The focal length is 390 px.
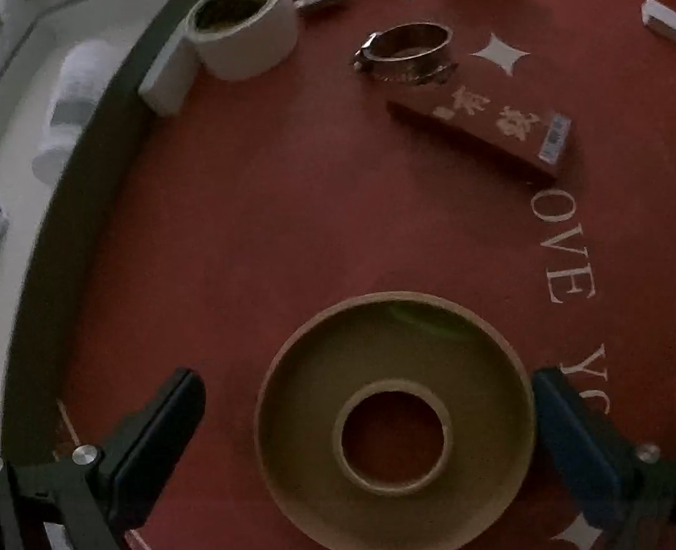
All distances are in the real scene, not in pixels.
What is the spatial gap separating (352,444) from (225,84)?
0.17 m

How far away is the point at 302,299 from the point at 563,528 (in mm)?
130

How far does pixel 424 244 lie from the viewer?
13.2 centimetres

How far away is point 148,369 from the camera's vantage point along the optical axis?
140 millimetres

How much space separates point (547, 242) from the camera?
0.406ft

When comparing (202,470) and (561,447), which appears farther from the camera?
(202,470)

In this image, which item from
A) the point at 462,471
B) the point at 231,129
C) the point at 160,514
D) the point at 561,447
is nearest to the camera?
the point at 561,447

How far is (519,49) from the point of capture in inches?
5.72

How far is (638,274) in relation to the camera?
114 mm

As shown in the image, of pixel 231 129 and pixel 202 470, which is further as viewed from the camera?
pixel 231 129

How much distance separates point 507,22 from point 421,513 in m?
0.22

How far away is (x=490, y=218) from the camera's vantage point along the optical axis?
13.0cm

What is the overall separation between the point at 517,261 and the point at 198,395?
115 mm

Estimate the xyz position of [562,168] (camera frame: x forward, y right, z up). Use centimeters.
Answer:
(12.9, 8.8, 4.2)

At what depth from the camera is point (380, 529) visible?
0.332ft

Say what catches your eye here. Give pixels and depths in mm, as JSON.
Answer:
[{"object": "tray", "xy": [62, 185], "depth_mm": 126}]

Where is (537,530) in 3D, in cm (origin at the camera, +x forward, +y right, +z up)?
(10.0, 6.8, -9.2)

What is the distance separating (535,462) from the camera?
107 millimetres
